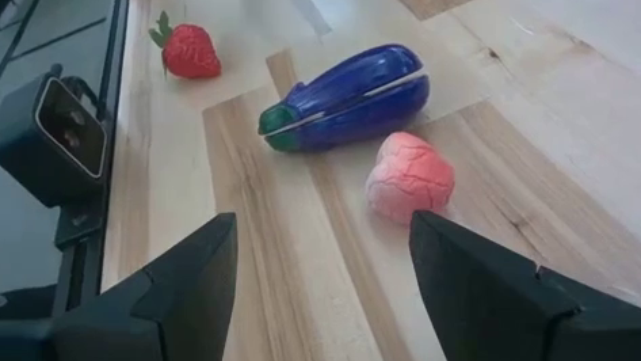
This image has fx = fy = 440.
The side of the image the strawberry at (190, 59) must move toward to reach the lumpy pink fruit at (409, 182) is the right.
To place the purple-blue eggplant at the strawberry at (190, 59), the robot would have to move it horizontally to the left in the image.
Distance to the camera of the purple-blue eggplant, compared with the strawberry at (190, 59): closer.
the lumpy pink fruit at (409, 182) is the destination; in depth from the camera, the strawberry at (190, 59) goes closer
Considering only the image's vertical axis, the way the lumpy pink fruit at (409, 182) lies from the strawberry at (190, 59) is down.
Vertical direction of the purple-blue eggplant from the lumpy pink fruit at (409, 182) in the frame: up
